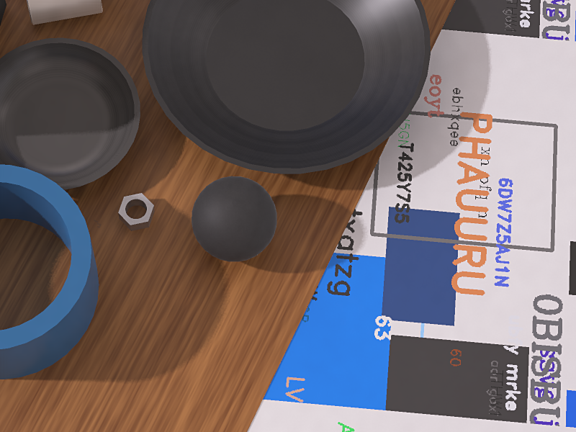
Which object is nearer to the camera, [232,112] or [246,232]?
[246,232]

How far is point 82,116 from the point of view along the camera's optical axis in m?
0.882

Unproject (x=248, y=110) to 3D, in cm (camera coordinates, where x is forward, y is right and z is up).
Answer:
(88.7, -2.1, 5.5)

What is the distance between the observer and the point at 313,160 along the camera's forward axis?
859mm

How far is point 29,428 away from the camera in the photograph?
824 millimetres

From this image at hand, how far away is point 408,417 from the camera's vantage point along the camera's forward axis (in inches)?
32.77

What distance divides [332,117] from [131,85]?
0.348 feet

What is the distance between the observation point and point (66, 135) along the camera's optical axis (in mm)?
878

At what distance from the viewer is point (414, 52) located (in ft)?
2.901

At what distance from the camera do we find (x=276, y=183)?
2.874 feet

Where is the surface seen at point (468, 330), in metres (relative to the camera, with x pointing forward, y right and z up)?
(0.850, 0.091, -0.058)

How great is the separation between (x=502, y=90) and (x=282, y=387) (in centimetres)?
20.2

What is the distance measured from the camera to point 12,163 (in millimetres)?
867

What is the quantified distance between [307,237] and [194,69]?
0.109m

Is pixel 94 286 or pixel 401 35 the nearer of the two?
pixel 94 286

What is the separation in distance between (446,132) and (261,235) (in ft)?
0.411
